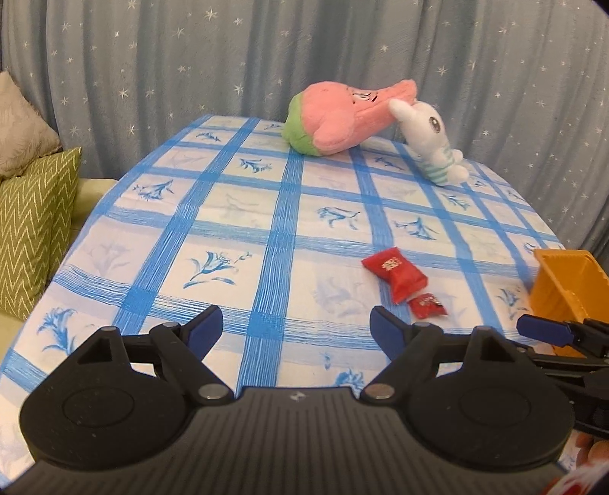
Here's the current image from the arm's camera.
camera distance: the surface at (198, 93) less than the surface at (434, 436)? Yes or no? No
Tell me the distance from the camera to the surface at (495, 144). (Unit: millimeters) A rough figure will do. 664 mm
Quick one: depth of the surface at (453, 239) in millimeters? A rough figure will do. 344 mm
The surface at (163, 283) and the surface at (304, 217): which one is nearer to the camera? The surface at (163, 283)
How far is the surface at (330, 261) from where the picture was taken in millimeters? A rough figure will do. 285 mm
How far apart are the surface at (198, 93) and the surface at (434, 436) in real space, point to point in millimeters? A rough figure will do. 769 mm
